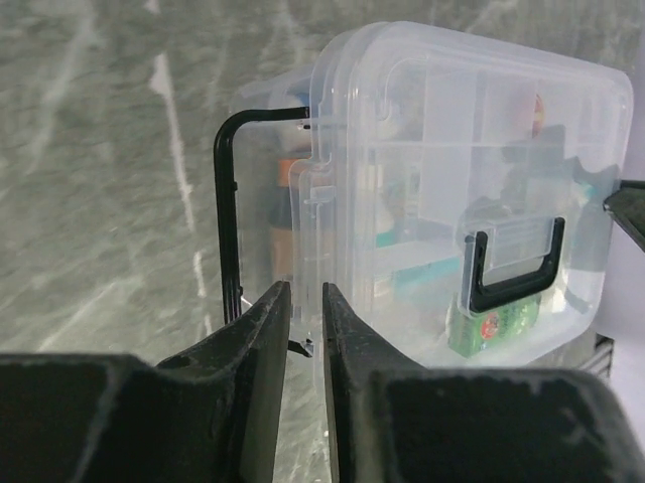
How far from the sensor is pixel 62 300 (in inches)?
8.23

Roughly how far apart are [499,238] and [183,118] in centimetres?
18.7

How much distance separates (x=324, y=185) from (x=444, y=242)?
0.076 meters

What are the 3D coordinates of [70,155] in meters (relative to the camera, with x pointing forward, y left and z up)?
(0.198, 0.127, 0.045)

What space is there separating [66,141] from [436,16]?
0.916 ft

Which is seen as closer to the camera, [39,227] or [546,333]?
[39,227]

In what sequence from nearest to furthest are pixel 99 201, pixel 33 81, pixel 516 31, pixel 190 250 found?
pixel 33 81 < pixel 99 201 < pixel 190 250 < pixel 516 31

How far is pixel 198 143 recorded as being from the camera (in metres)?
0.231

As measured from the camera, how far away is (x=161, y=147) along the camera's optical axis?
22.0cm

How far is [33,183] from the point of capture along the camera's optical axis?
0.192 meters

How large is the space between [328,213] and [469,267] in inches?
3.41

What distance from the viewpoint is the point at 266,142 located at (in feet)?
0.801

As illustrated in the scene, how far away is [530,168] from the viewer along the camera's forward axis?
21.6 cm

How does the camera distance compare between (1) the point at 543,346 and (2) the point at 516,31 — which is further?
(2) the point at 516,31

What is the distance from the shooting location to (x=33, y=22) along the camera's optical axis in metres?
0.180

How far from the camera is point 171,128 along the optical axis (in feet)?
0.726

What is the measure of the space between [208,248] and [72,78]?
113mm

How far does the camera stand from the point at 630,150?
1.897 feet

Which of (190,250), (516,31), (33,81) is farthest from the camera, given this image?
(516,31)

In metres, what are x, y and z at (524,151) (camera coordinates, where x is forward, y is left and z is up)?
(0.214, -0.111, 0.051)

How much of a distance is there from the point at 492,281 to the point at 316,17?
0.198 m

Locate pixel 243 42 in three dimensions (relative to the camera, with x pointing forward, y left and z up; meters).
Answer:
(0.233, 0.046, 0.120)

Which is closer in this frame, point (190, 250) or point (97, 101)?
point (97, 101)
